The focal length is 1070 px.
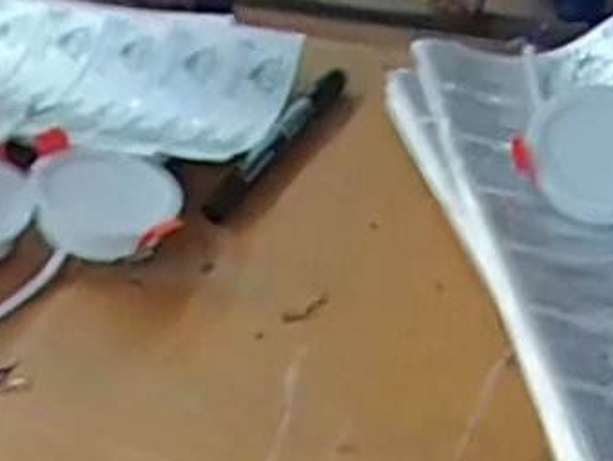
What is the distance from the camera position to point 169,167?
0.573 metres

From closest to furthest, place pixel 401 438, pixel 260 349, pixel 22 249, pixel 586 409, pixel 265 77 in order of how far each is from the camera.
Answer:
1. pixel 586 409
2. pixel 401 438
3. pixel 260 349
4. pixel 22 249
5. pixel 265 77

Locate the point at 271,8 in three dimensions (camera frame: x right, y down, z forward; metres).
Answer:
(-0.065, -0.415, 2.060)

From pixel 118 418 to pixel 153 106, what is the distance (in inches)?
9.25

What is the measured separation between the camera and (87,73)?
2.204 ft

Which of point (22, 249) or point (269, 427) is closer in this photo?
point (269, 427)

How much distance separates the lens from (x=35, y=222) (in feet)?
1.809

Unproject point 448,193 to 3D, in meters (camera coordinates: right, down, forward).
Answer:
(0.073, -0.019, 0.552)

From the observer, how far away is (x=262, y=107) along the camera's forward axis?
2.042 ft

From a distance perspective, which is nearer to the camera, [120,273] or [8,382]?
[8,382]

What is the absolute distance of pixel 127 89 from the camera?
0.659 meters

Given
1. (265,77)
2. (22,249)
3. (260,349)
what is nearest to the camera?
(260,349)

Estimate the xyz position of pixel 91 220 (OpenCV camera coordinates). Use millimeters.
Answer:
(-106, -4, 539)

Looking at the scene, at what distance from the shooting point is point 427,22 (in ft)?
6.577

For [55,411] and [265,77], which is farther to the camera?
[265,77]

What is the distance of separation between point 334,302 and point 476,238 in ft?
0.245

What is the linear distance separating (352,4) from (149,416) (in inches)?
65.26

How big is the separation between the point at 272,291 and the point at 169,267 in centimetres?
5.7

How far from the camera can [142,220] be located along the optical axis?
1.755 feet

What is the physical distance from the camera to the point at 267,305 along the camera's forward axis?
1.699 ft

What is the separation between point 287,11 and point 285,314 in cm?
158.4

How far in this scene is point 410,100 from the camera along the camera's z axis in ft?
1.979

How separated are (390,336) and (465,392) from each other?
50 mm
